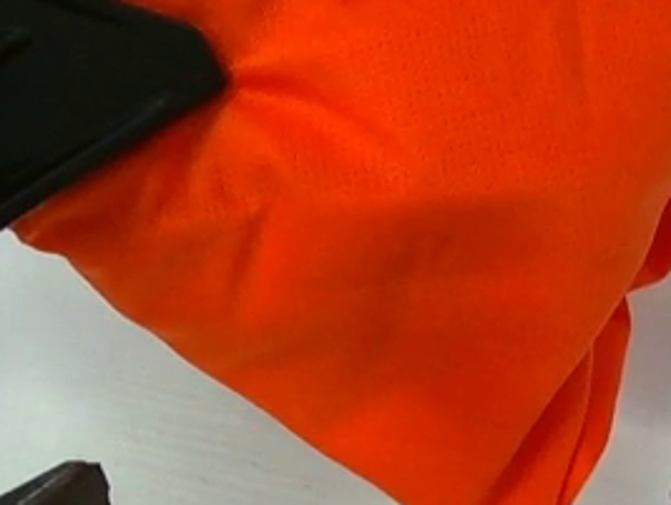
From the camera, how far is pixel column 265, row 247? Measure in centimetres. Roughly 17.9 cm from the viewpoint.
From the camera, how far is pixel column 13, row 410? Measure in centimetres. Roughly 32.8 cm from the viewpoint.
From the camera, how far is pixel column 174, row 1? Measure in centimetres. Roughly 18.0 cm from the viewpoint.
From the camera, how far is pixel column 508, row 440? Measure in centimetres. Roughly 19.0 cm from the viewpoint.
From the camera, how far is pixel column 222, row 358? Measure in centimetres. Roughly 19.1 cm from the viewpoint.
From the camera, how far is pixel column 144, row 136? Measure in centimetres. Roughly 17.4 cm from the viewpoint.
